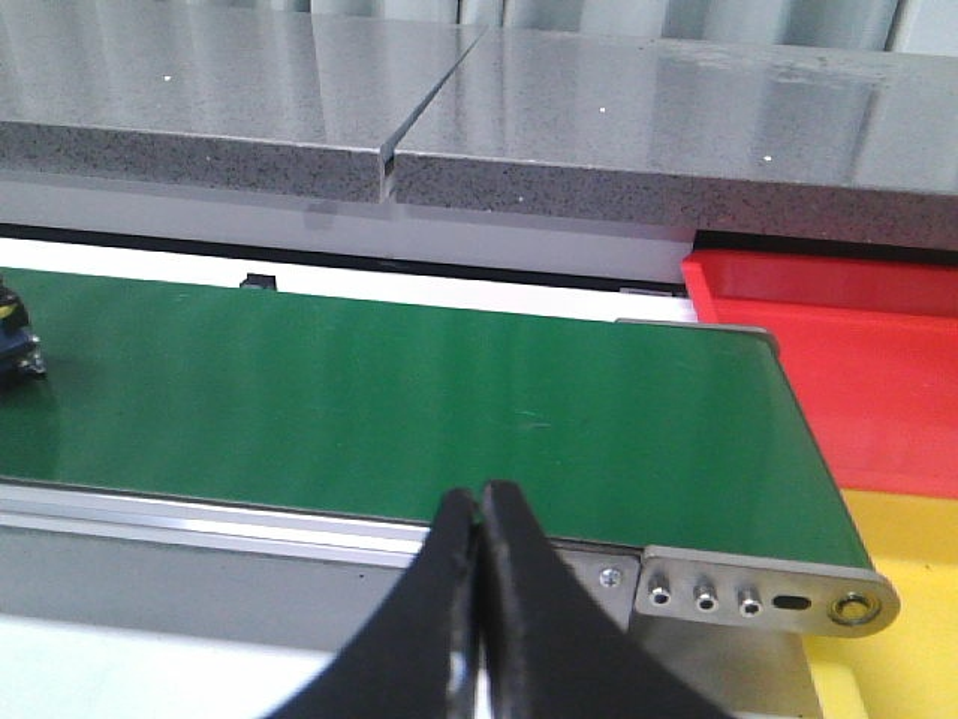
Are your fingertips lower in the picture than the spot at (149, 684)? No.
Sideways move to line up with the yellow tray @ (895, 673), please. That's 0.156 meters right.
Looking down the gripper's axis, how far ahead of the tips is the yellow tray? I'd say 0.123 meters.
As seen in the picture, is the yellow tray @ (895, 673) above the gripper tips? No.
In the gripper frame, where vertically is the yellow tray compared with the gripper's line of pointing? You need 0.145 meters down.
